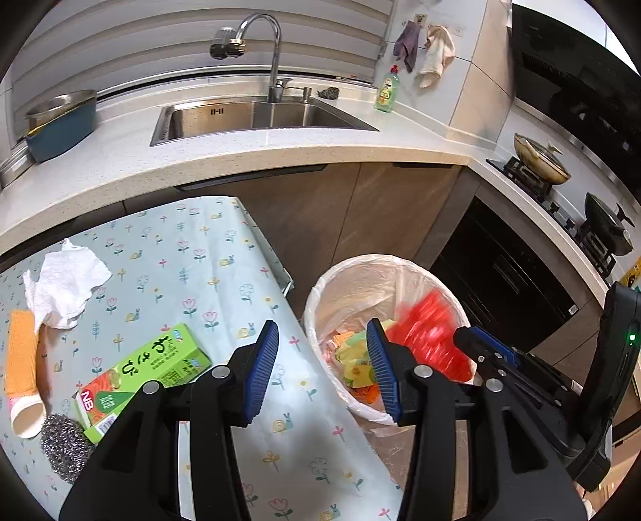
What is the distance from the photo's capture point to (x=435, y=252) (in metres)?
1.01

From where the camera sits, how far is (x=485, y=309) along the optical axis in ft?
2.75

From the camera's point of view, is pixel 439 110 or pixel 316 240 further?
pixel 439 110

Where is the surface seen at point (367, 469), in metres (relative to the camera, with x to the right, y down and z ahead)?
(0.040, 0.182, 0.154)

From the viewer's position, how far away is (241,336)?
22.8cm

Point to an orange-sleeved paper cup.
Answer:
(24,381)

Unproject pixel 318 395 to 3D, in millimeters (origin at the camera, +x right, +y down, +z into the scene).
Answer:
(-3, 122, 200)

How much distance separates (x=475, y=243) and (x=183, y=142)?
984mm

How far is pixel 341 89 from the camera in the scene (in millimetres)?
901

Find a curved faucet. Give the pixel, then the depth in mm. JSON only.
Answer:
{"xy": [276, 55], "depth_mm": 585}

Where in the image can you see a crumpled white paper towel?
[64,285]

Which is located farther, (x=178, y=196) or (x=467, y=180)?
(x=467, y=180)

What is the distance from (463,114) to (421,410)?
1.07 metres

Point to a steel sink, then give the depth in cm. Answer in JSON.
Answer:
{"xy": [257, 118], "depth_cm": 75.5}

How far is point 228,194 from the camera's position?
0.42m

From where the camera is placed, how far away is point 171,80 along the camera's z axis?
58.5 centimetres

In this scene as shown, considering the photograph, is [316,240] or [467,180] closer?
[316,240]

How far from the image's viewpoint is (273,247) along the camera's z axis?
60.0cm

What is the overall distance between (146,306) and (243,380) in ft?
0.73

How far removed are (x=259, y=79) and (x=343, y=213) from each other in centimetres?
63.2

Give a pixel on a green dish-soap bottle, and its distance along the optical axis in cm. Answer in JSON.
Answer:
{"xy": [388, 90], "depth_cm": 81.1}

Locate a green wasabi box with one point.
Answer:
(148, 375)

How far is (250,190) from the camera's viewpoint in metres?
0.45
